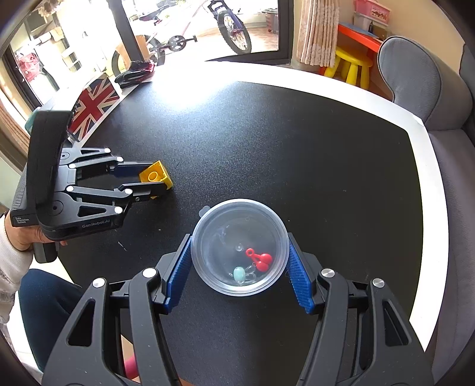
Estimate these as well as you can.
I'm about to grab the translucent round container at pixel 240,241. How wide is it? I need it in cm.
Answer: 5.9
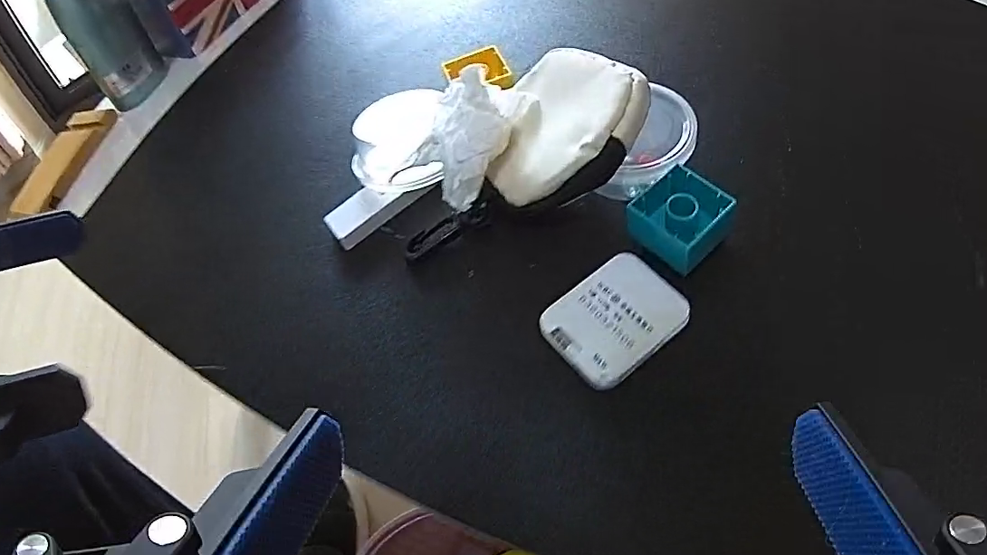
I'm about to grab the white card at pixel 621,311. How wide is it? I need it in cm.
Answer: 4.8
